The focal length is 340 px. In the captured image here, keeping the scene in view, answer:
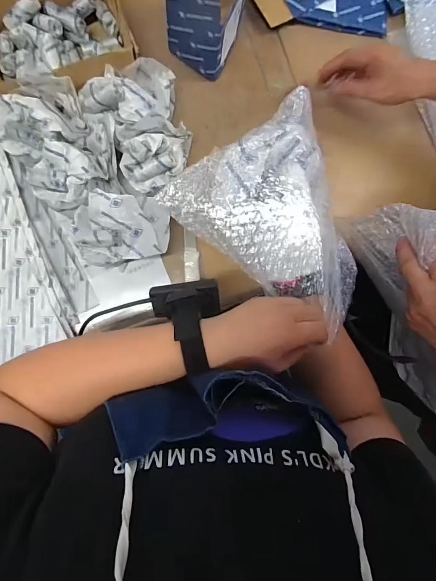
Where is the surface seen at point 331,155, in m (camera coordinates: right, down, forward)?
(0.206, -0.244, 0.618)

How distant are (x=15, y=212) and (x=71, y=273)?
118mm

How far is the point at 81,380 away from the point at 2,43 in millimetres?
507

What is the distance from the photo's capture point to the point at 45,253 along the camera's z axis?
50.7 centimetres

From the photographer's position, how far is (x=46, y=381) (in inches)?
11.91

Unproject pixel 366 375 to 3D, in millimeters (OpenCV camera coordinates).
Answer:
(165, 94, 379)

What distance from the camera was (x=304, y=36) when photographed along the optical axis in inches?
22.76

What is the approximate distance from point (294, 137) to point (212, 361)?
231mm

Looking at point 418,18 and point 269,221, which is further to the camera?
point 418,18

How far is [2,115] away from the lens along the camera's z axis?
465 millimetres

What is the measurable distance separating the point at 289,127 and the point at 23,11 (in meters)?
0.446

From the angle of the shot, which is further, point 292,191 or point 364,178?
point 364,178

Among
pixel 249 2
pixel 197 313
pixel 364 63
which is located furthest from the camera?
pixel 249 2

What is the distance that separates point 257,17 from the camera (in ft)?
1.866

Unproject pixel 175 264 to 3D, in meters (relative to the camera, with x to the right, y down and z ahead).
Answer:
(-0.067, -0.040, 0.537)

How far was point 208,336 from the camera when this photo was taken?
304 mm

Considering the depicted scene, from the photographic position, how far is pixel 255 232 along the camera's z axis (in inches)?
13.33

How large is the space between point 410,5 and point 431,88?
264 mm

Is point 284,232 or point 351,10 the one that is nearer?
point 284,232

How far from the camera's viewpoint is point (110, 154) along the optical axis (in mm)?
483

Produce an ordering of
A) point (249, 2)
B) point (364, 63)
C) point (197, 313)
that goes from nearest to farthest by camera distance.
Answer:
point (197, 313) < point (364, 63) < point (249, 2)

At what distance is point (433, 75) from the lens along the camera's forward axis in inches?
17.52

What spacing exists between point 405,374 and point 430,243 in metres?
0.302
